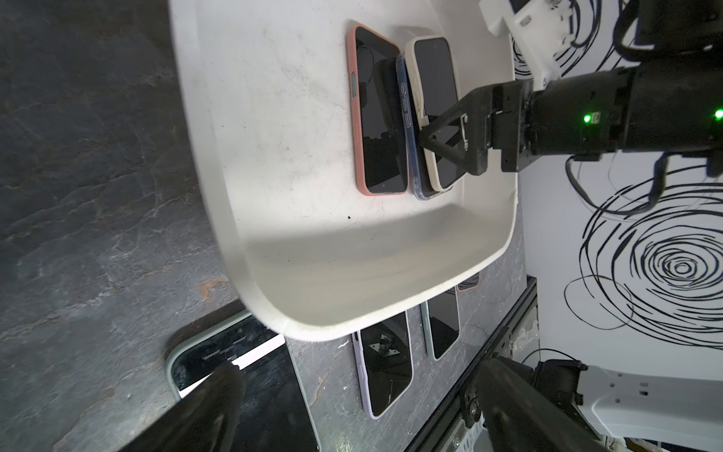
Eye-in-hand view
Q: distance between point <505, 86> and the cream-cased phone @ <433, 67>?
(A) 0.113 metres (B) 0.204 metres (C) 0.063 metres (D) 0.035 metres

(A) 0.113 metres

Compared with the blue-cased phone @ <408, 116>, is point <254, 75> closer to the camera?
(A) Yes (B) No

(A) Yes

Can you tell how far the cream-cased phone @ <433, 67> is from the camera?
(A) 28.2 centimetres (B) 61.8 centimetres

(A) 28.2 centimetres

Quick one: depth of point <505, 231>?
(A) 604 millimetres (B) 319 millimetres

(B) 319 millimetres

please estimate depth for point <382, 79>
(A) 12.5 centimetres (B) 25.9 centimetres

(B) 25.9 centimetres

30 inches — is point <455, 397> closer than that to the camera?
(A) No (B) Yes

(B) Yes

